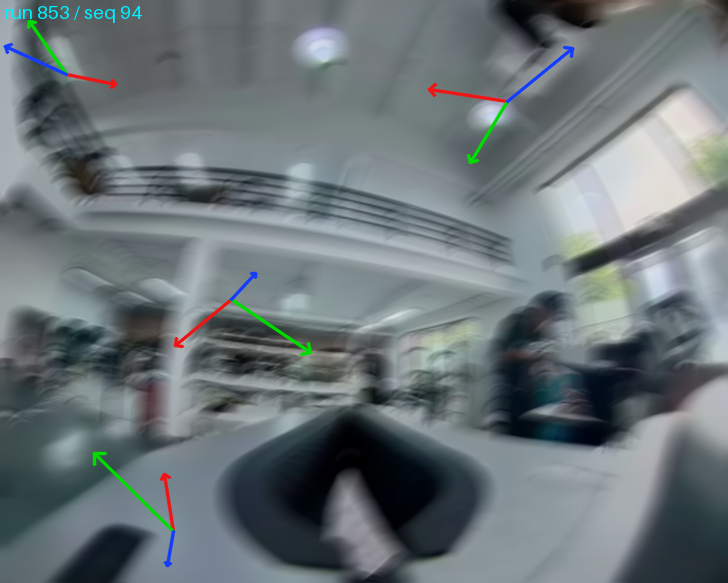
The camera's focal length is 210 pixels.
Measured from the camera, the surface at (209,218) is 2.25 m away.
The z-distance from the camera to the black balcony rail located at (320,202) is 3.17 m.
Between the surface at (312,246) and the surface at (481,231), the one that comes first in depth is the surface at (312,246).
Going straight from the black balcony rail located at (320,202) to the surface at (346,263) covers 1.16 m.
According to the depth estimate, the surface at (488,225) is 4.58 m from the camera.
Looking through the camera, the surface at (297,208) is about 3.14 m away.
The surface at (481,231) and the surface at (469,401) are 3.65 m apart.
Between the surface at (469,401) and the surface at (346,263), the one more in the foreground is the surface at (346,263).
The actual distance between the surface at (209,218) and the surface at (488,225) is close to 5.40 m.
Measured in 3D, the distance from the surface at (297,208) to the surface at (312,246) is 0.94 m.
